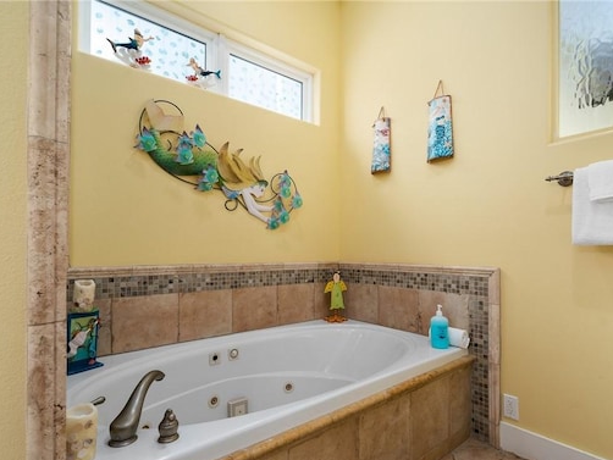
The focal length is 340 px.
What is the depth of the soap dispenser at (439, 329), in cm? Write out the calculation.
Opposite edges: (438, 304), (441, 349)
True size: about 24.5 cm
Size in the image = sqrt((441 - 438)^2 + (349 - 304)^2) = 45 px
Distance = focal length * true size / size in the image = 340 * 24.5 / 45 = 185.1 cm
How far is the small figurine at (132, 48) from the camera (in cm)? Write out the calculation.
Opposite edges: (105, 39), (153, 39)
True size: about 25.4 cm
Size in the image = 153 - 105 = 48 px
Distance = focal length * true size / size in the image = 340 * 25.4 / 48 = 179.9 cm
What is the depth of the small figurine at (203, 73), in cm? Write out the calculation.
Opposite edges: (187, 64), (220, 79)
True size: about 22.0 cm
Size in the image = sqrt((220 - 187)^2 + (79 - 64)^2) = 36 px
Distance = focal length * true size / size in the image = 340 * 22.0 / 36 = 207.8 cm
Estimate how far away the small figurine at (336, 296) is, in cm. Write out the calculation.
Opposite edges: (335, 271), (334, 322)
True size: about 37.6 cm
Size in the image = sqrt((335 - 334)^2 + (322 - 271)^2) = 51 px
Distance = focal length * true size / size in the image = 340 * 37.6 / 51 = 250.7 cm
